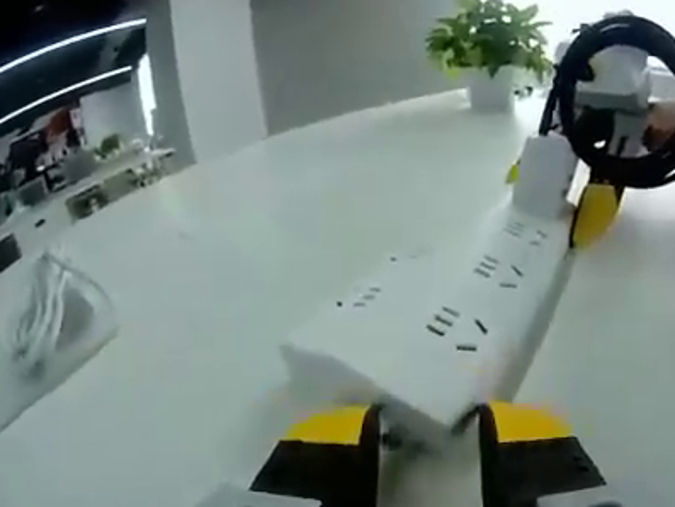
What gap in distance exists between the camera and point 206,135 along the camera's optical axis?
2.822 metres

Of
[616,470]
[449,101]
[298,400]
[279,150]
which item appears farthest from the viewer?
[449,101]

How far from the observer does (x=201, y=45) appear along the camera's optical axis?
247.8 centimetres

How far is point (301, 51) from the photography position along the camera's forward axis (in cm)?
293.5

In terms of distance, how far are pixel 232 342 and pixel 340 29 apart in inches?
119.42

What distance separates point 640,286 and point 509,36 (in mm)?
867

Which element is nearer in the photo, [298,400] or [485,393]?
[485,393]

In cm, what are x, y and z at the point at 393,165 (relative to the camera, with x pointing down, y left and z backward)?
(-11.5, -7.2, -46.0)

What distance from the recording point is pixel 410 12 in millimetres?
2139

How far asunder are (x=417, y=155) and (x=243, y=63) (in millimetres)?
2937

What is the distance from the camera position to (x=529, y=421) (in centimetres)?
8.1

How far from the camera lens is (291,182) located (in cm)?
47.4

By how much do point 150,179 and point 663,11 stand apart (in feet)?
11.818

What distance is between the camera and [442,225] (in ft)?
0.901

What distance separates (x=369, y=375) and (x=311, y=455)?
0.041m

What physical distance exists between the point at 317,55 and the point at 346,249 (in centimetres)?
310.8

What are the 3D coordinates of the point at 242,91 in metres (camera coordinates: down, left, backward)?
(-1.406, 0.911, -2.905)

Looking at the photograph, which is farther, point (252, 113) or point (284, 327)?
point (252, 113)

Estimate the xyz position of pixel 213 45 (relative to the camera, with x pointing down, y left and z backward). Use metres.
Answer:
(-1.698, 1.149, -2.549)

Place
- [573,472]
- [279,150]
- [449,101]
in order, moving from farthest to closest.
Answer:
[449,101], [279,150], [573,472]

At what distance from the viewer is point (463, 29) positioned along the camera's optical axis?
805 mm

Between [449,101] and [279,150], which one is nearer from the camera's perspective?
[279,150]

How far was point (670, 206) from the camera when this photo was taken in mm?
215
